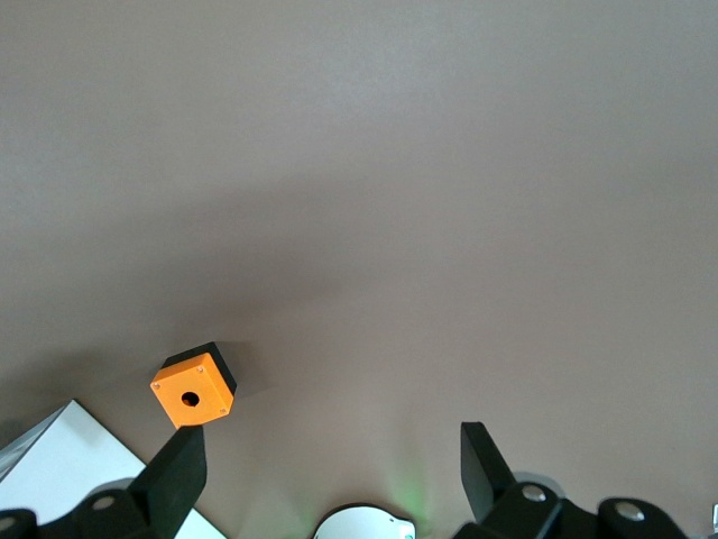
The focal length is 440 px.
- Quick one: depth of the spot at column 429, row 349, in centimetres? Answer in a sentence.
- Relative to the camera, the spot at column 429, row 349 sits at a depth of 62.1 centimetres.
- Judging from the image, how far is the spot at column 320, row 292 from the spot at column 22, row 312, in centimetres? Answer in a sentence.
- The distance of the spot at column 320, row 292 from the spot at column 22, row 312 is about 37.8 centimetres.
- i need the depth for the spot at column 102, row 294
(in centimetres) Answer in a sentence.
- The camera is separated from the spot at column 102, row 294 by 55.0 centimetres.
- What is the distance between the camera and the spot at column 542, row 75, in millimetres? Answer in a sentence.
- The camera sees the spot at column 542, row 75 at a depth of 516 millimetres.
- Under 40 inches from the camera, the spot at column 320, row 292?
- yes
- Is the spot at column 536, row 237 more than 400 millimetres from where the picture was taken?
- yes
